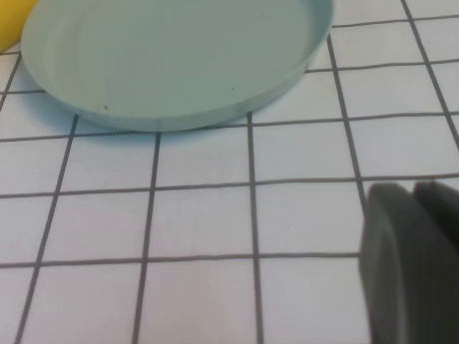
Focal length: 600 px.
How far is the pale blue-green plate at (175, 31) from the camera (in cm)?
35.0
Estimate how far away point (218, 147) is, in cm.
30.6
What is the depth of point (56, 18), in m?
0.390
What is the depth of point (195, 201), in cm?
28.2
